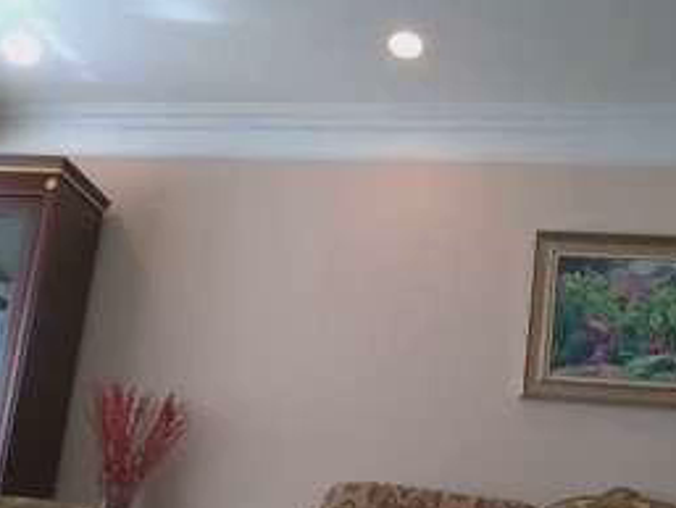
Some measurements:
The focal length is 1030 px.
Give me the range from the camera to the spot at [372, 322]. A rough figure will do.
13 ft
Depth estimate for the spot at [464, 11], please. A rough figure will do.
12 ft
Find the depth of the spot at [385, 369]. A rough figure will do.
13 ft
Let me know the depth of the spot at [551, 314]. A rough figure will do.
13 ft
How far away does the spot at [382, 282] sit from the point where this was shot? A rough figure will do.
13 ft
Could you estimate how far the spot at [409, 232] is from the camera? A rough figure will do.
13 ft
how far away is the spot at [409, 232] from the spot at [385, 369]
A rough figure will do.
2 ft
